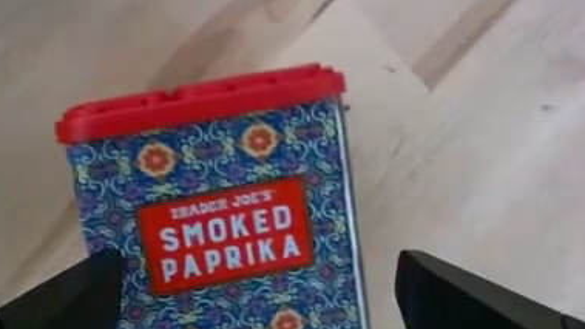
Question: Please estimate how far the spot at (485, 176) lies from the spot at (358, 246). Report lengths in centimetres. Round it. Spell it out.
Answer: eight centimetres

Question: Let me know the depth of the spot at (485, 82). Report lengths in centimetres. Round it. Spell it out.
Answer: eighteen centimetres

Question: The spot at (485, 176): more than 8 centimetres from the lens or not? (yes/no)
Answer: yes

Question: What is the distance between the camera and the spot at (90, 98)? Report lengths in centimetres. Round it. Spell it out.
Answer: fourteen centimetres

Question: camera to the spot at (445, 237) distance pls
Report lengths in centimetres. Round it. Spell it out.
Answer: eighteen centimetres

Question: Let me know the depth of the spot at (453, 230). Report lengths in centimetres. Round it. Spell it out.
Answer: eighteen centimetres

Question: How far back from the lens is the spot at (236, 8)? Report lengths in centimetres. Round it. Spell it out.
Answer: fifteen centimetres

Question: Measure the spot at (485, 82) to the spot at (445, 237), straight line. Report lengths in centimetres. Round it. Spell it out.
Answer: five centimetres

